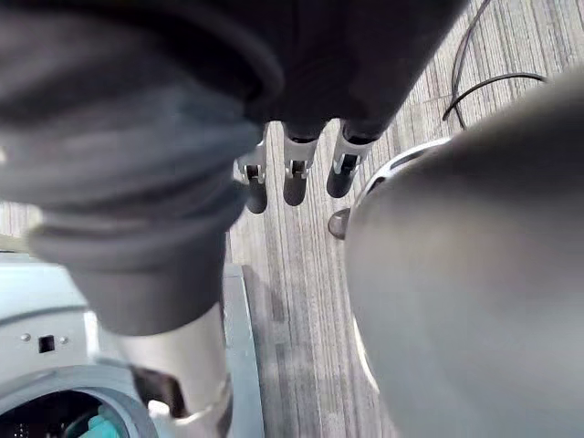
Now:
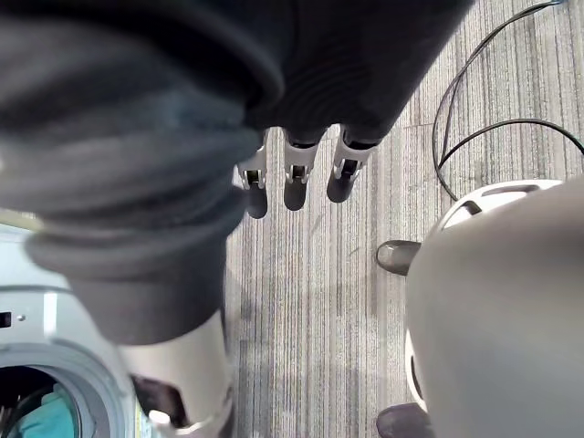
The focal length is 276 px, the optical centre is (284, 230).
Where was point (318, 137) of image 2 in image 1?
on the gripper
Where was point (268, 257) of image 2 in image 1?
[295, 256]
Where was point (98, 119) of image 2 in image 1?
on the gripper
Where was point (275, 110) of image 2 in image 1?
on the gripper
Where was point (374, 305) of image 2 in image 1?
hidden
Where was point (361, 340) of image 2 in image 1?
hidden
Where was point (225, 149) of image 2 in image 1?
on the gripper
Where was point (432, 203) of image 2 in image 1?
hidden
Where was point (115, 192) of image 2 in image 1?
on the gripper
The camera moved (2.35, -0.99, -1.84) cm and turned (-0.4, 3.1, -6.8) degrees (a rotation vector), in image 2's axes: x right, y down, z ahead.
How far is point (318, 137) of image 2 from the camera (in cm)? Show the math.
Match in image 1: it moves with the camera, so can't triangulate
Depth by eye ≈ 12.9 cm
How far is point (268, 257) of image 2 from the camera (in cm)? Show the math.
Match in image 1: (295, 256)
Lens distortion: small
With the camera's turn undone = (295, 256) rotated by (0.4, -3.1, 6.8) degrees = (277, 254)
Parallax in x = 277 - 268 = 9 px, too small to triangulate
Depth by eye ≈ 68.5 cm
